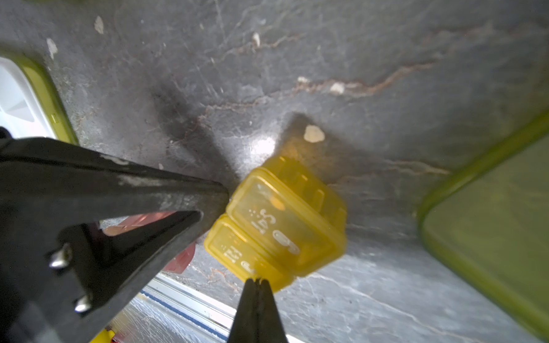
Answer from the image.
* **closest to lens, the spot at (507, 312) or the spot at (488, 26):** The spot at (488, 26)
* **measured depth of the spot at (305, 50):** 7.0 centimetres
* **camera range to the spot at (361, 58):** 6.5 centimetres
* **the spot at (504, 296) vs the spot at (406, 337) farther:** The spot at (406, 337)
